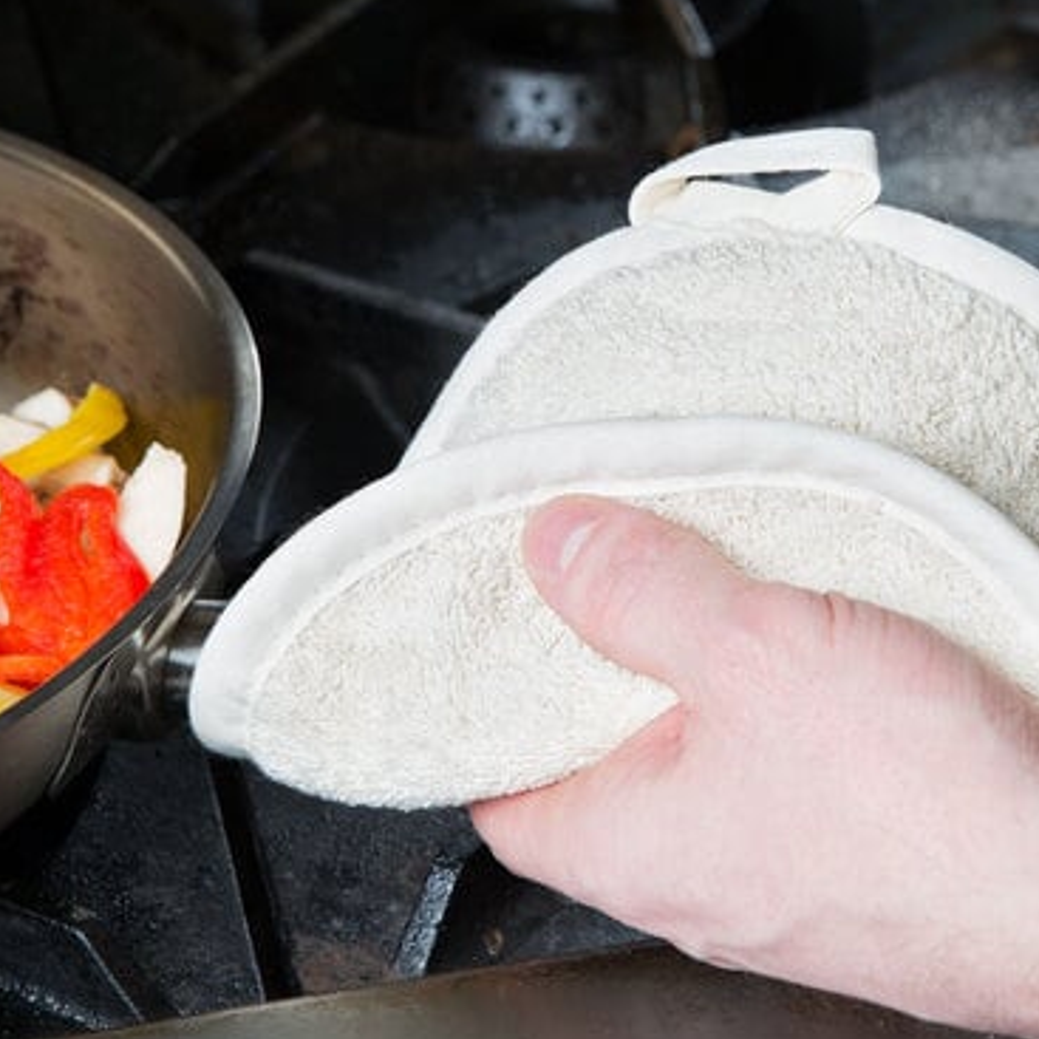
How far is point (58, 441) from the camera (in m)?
0.79
